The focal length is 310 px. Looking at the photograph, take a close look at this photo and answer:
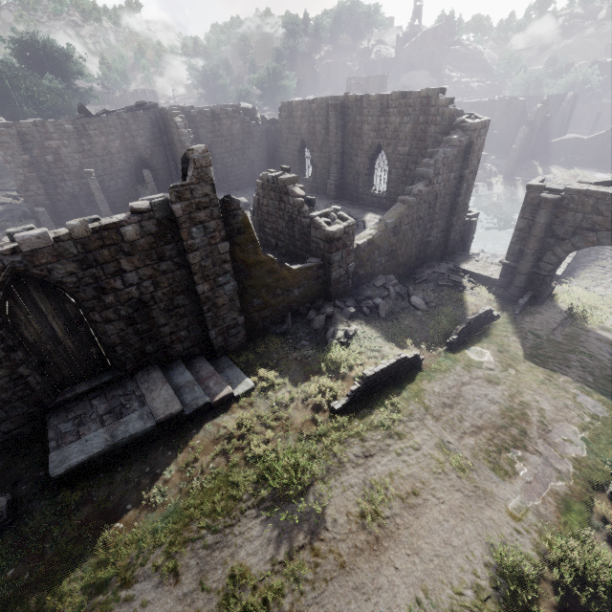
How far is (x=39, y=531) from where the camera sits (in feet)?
22.5

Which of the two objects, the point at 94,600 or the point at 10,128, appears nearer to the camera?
the point at 94,600

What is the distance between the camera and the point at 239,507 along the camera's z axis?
693 cm

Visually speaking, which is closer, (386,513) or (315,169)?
(386,513)

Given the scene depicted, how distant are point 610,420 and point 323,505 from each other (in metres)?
8.94

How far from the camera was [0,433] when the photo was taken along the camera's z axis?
826 cm

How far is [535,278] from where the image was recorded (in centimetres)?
1496

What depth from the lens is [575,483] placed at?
24.2 ft

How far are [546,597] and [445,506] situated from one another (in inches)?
79.1

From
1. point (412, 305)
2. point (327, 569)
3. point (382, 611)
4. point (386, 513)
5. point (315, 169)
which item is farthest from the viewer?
point (315, 169)

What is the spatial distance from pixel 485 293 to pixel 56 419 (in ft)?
61.5

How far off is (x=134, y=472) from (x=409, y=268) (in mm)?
15678

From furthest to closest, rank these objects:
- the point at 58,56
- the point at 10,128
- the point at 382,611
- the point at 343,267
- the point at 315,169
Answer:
the point at 58,56, the point at 315,169, the point at 10,128, the point at 343,267, the point at 382,611

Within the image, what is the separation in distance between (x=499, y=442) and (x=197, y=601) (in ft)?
25.9

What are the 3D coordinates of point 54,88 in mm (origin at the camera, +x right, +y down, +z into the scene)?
(-24430, -21173, 29781)

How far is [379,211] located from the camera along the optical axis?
2156 cm

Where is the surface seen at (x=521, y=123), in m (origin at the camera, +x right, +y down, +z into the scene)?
(31.89, -26.94, 45.25)

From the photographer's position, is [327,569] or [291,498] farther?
[291,498]

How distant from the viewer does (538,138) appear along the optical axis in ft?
144

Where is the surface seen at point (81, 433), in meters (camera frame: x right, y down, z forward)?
(-6.01, 3.42, 8.20)

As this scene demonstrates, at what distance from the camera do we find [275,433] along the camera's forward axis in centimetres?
875

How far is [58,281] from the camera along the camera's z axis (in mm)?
7609

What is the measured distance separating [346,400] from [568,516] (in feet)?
18.1
